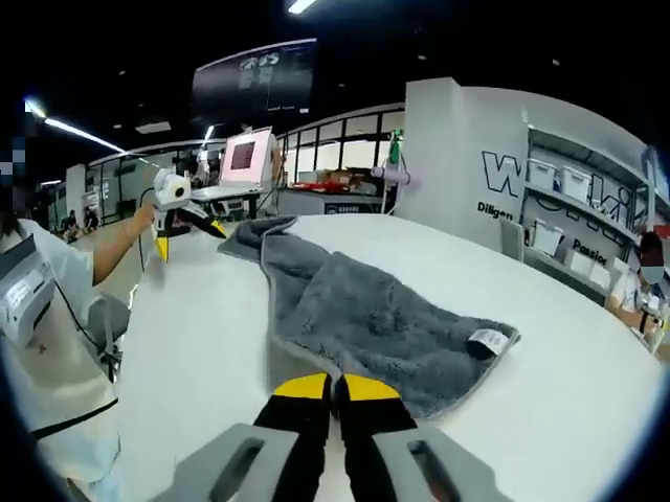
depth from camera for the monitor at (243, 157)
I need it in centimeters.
about 77.8 centimeters
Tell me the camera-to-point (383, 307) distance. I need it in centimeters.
about 28.1 centimeters
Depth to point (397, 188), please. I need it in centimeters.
about 274.7 centimeters
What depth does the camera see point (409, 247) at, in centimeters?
about 66.9 centimeters
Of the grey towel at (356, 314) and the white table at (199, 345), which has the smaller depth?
the white table
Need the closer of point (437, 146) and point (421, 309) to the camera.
point (421, 309)
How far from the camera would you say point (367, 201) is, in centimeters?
about 264.2 centimeters
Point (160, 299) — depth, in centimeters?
about 27.8 centimeters
